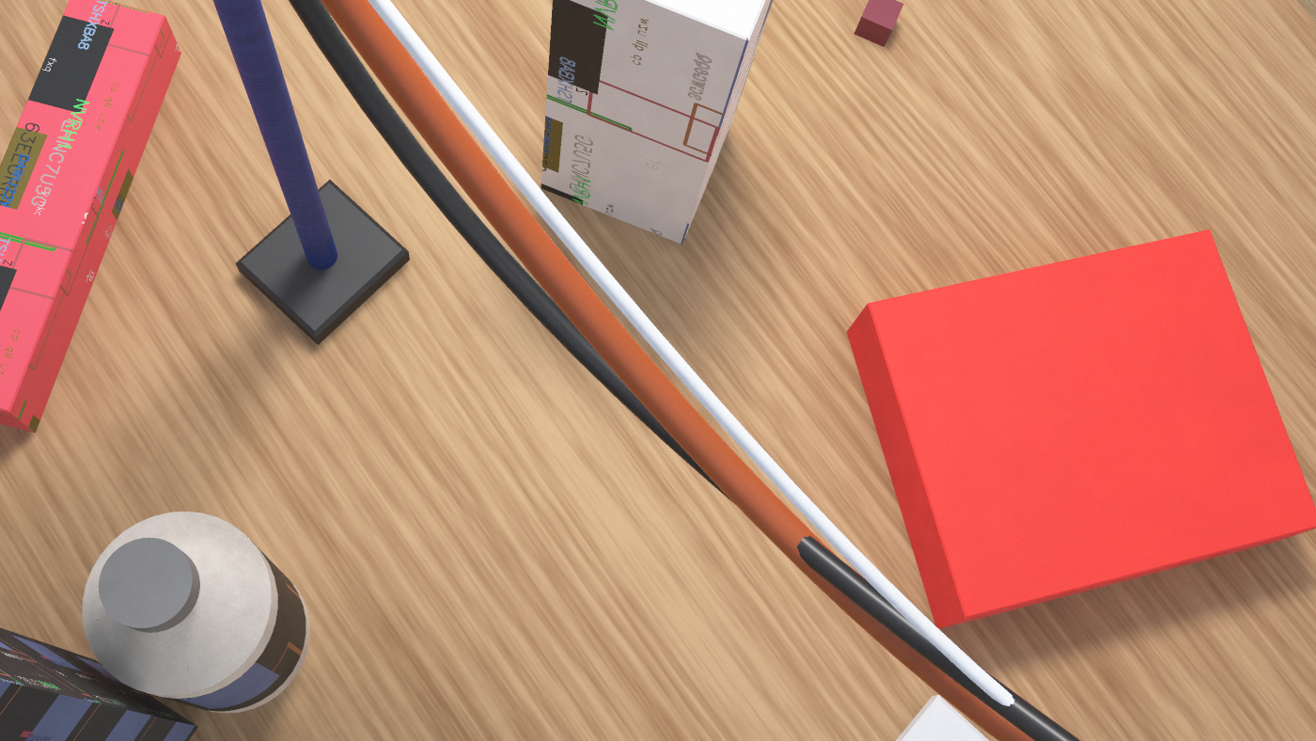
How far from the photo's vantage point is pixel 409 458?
0.655 metres

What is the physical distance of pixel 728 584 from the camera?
65.4 cm

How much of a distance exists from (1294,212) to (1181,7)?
12.7cm

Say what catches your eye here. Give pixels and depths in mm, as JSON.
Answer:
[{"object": "bottle", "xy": [195, 614], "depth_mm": 490}, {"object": "block", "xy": [878, 21], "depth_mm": 727}]

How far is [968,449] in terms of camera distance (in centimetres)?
63.8

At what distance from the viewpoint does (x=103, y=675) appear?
22.37 inches

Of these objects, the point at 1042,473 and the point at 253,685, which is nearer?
the point at 253,685

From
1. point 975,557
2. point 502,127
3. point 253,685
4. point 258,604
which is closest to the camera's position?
point 258,604

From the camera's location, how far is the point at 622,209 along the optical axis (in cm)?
68.6

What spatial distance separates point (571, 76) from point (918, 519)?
0.251m

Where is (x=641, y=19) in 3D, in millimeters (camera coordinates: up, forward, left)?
(129, 524, 6)

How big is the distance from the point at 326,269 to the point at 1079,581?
36.7 cm

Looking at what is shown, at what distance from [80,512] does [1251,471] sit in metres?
0.526

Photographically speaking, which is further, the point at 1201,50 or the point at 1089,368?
the point at 1201,50

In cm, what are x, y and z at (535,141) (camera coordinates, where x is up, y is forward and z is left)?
(11.3, 70.7, 6.1)

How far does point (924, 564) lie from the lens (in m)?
0.654

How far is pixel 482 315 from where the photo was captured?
2.226ft

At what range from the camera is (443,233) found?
0.688 m
